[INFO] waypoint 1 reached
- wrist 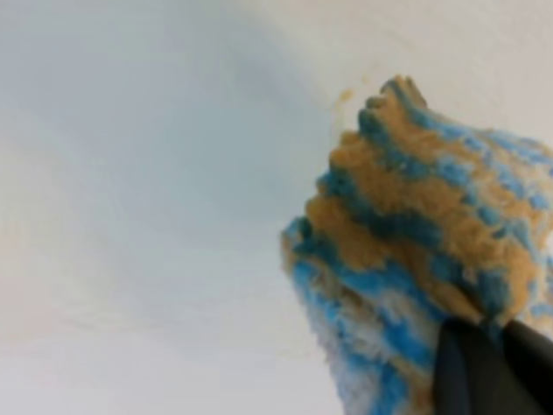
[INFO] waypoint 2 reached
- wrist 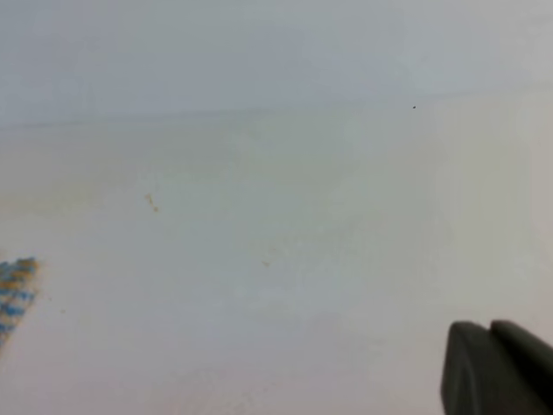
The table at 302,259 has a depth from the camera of 38.4 cm.
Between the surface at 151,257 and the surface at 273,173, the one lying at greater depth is the surface at 273,173.
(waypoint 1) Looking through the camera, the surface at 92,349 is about 22.3 cm away.
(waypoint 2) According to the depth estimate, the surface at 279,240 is 39.8 cm from the camera.
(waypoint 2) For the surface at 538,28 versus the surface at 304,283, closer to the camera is the surface at 304,283.
